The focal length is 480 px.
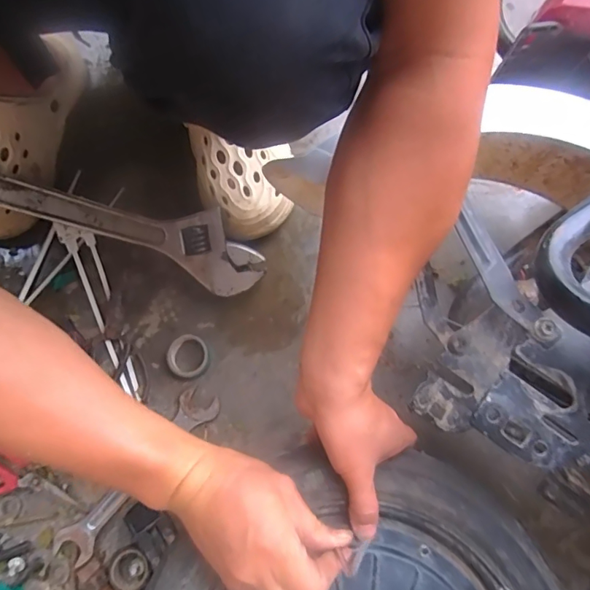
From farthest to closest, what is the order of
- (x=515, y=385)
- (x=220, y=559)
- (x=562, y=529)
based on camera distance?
1. (x=562, y=529)
2. (x=220, y=559)
3. (x=515, y=385)

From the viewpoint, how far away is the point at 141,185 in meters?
0.601

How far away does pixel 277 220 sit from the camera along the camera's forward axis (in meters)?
0.567

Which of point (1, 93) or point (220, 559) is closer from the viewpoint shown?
point (220, 559)

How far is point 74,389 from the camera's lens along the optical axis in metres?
0.316

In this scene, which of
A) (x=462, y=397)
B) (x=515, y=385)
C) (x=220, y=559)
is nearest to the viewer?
(x=515, y=385)

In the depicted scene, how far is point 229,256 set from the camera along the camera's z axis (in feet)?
1.792

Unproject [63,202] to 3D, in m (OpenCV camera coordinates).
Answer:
(-0.262, -0.105, 0.539)

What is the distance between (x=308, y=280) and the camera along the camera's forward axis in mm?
572

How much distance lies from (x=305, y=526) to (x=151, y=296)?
0.330 m

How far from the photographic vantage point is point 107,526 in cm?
51.3

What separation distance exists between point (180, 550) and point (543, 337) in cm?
30.4

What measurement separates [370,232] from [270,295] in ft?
0.920

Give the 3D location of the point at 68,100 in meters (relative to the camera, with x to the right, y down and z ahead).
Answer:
(-0.298, -0.257, 0.622)

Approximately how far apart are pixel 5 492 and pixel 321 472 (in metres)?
0.349

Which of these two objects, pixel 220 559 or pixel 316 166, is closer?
pixel 220 559

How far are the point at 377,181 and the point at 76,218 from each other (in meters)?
0.389

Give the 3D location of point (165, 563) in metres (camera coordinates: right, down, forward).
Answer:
(-0.099, 0.206, 0.376)

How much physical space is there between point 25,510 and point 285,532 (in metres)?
0.349

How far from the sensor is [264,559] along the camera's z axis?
1.002 ft

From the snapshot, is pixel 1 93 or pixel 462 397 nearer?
pixel 462 397

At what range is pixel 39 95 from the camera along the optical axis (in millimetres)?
563

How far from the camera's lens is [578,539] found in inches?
19.73
